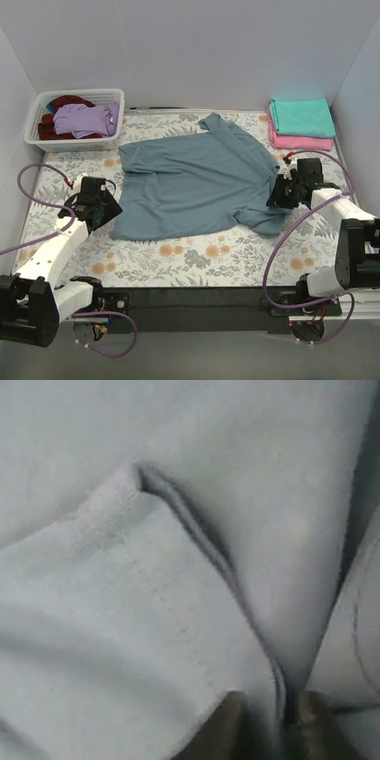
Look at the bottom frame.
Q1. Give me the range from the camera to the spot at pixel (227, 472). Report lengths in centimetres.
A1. 15.2 cm

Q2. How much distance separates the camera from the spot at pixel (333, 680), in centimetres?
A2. 14.9 cm

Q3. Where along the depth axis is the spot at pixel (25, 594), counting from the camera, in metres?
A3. 0.187 m

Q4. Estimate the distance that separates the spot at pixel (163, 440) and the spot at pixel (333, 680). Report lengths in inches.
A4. 2.5 in

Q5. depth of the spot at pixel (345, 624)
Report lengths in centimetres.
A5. 14.4 cm

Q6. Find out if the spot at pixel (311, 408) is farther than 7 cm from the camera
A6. yes

